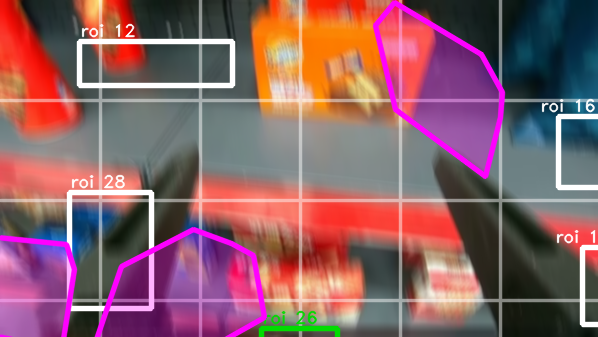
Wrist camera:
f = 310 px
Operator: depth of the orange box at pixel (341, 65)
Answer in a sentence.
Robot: Relative to the camera, the orange box at pixel (341, 65) sits at a depth of 13.2 inches.
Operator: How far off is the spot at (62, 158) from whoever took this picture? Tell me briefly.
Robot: The depth at the spot at (62, 158) is 12.3 inches.
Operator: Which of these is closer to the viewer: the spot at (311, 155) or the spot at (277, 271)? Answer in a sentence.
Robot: Measured from the camera, the closer of the spot at (311, 155) and the spot at (277, 271) is the spot at (311, 155).
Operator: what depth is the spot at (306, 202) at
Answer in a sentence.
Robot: The spot at (306, 202) lies at roughly 11.4 inches from the camera.
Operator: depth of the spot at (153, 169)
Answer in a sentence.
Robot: The distance between the lens and the spot at (153, 169) is 12.1 inches.
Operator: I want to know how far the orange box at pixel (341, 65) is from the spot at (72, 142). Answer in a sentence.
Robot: As the crow flies, the orange box at pixel (341, 65) to the spot at (72, 142) is 12.0 inches.
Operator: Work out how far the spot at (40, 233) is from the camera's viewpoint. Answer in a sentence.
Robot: In this image, the depth of the spot at (40, 233) is roughly 22.4 inches.
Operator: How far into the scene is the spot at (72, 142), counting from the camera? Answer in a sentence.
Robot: The spot at (72, 142) appears at a camera distance of 13.1 inches.
